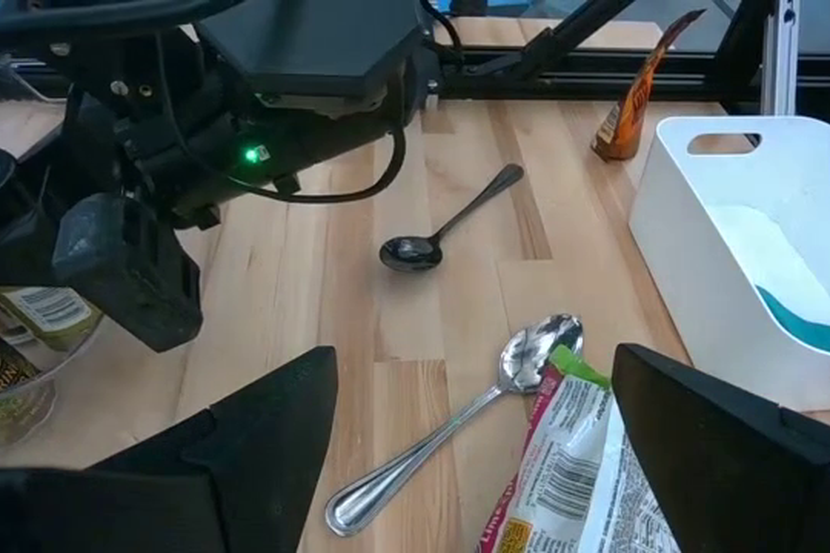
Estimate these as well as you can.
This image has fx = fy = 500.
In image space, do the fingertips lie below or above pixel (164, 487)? Above.
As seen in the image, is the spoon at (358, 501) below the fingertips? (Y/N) Y.
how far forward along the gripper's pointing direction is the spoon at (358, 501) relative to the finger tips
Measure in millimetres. 101 millimetres.
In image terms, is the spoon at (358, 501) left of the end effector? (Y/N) Y.
